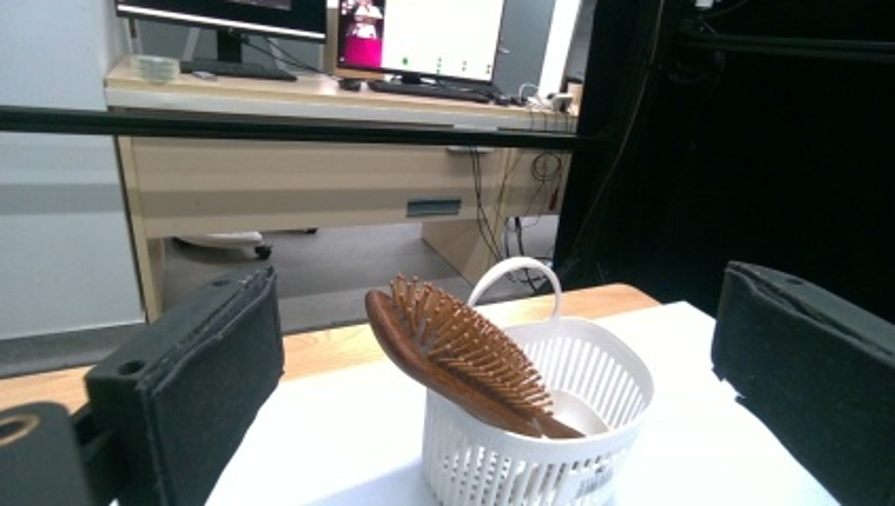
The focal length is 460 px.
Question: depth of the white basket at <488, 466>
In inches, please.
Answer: 10.5 in

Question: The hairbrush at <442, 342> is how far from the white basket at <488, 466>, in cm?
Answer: 9.4 cm

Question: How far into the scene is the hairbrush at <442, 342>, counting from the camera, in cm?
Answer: 22.9 cm

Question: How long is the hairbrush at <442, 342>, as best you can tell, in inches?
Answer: 4.9 in

